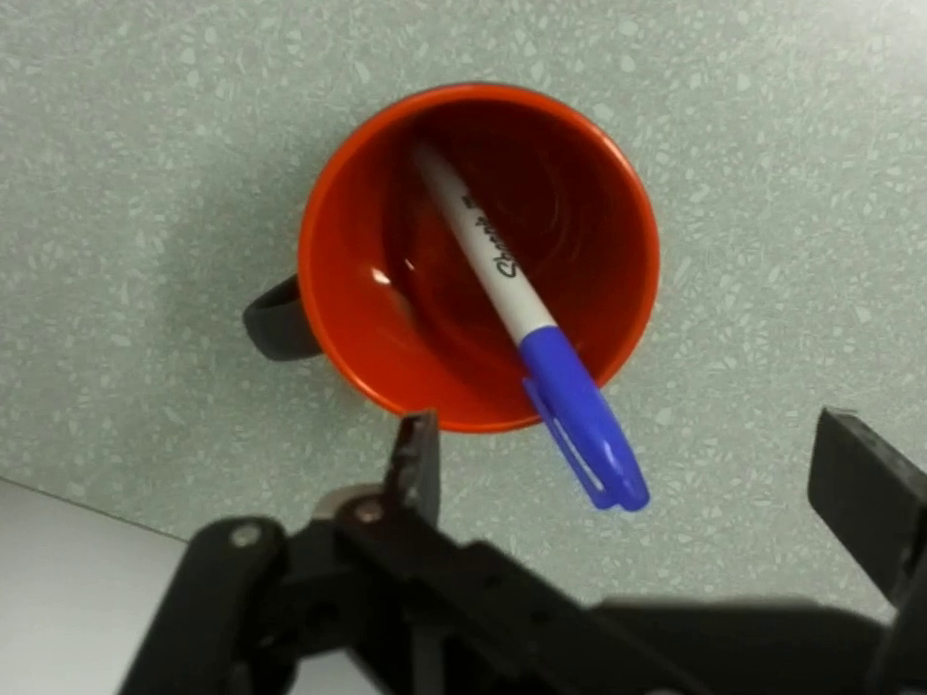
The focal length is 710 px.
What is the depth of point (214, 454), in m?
0.293
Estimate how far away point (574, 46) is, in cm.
23.2
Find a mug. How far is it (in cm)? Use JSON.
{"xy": [381, 305], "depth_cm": 21.9}
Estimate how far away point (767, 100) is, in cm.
23.8
